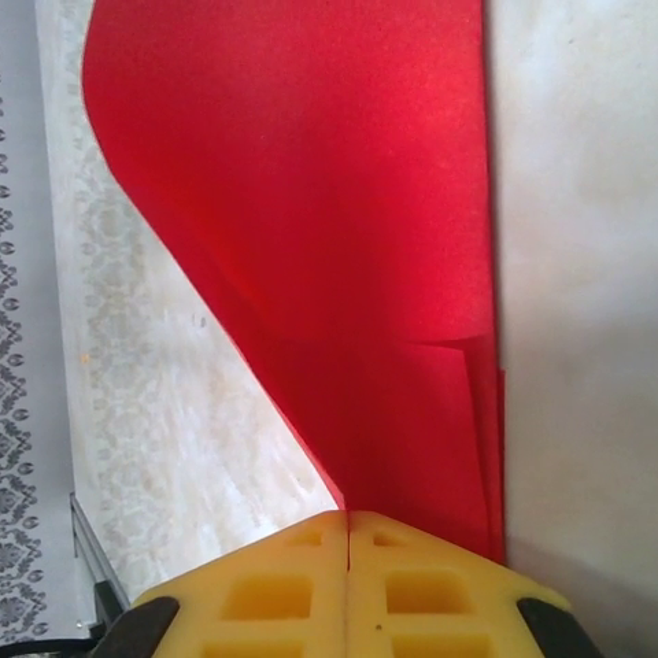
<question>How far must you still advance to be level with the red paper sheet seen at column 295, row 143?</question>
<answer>~40 mm</answer>
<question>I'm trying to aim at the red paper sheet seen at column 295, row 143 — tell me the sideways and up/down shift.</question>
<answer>left 11 mm / up 61 mm</answer>
